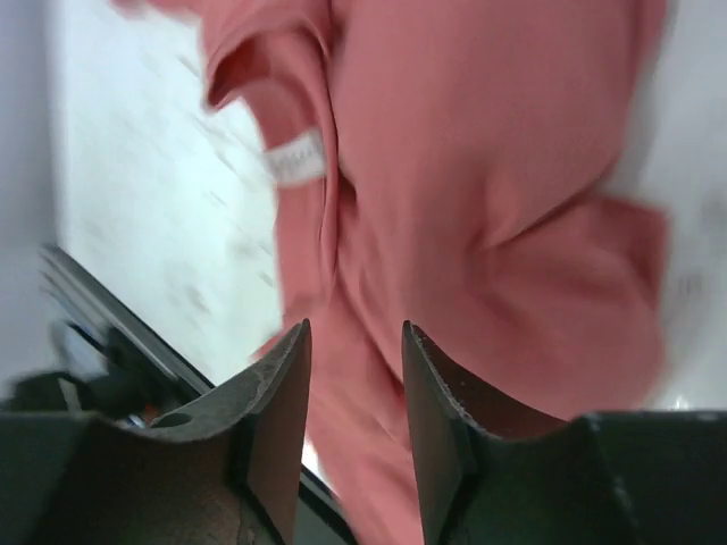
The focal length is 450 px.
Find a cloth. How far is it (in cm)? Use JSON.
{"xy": [470, 118], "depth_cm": 20.1}
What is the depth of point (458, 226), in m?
0.209
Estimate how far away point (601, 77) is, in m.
0.185
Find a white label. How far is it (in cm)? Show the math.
Pixel: (297, 161)
Edge pixels: (290, 142), (309, 180)
Size in pixels = √((309 - 290)² + (180 - 142)²) = 42 px
True size ≈ 2.7 cm
Depth = focal length × true size / size in pixels = 450 × 2.7 / 42 = 28.9 cm
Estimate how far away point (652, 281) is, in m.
0.174
